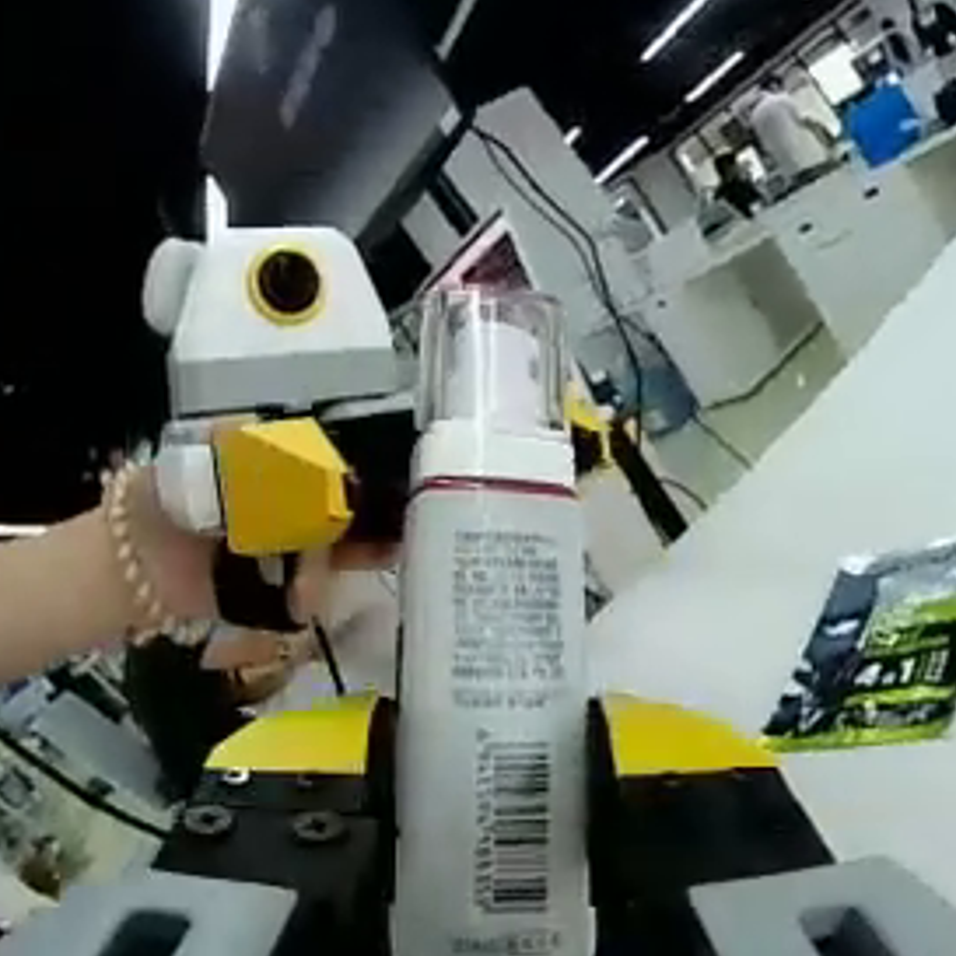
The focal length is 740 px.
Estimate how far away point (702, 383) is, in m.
3.867
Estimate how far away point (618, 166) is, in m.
5.783
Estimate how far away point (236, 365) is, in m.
0.231
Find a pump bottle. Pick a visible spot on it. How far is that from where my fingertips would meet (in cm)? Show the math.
Where the fingertips would meet: pixel (561, 679), depth ≈ 12.8 cm
Pump bottle: pixel (495, 726), depth ≈ 9.8 cm
Ahead = object depth - fingertip depth = 9.8 - 12.8 = -3.0 cm
Right of the fingertips ≈ -1.2 cm
Down from the fingertips ≈ -0.5 cm
Straight-line distance = sqrt(ahead^2 + right^2 + down^2) = sqrt((-3.0)^2 + (-1.2)^2 + (-0.5)^2) = 3.3 cm
